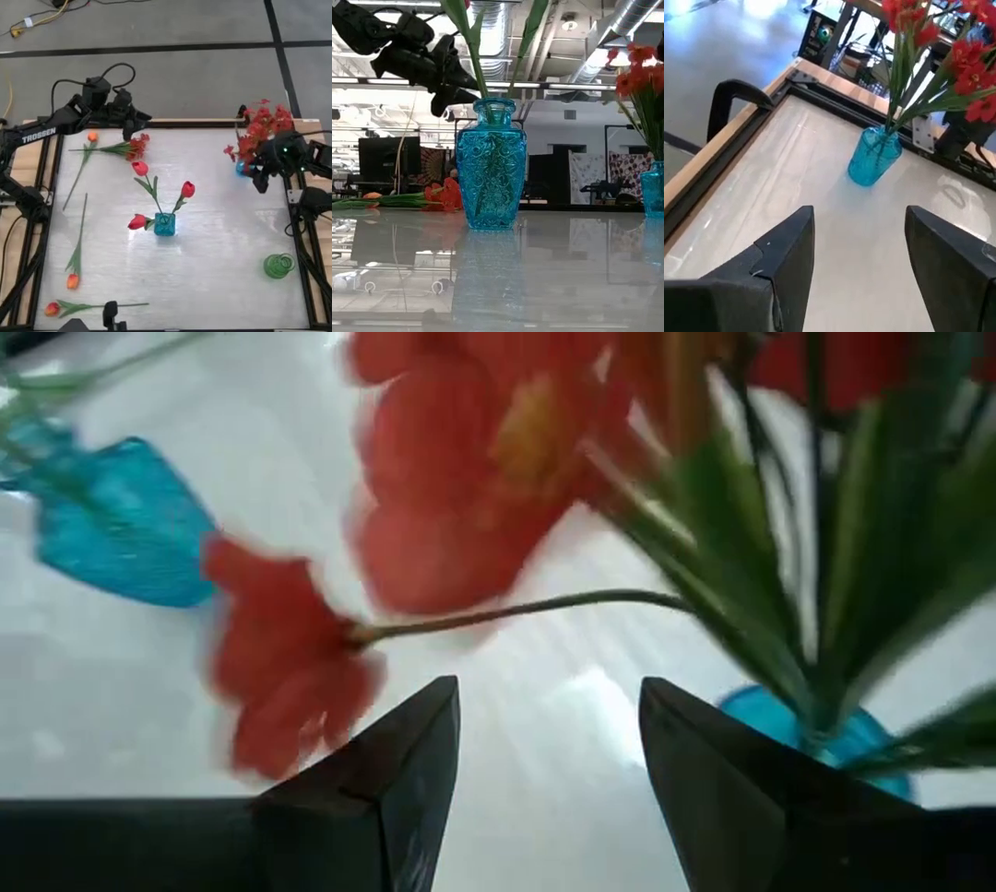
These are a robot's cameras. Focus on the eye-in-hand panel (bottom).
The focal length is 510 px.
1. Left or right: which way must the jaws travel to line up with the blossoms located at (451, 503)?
left
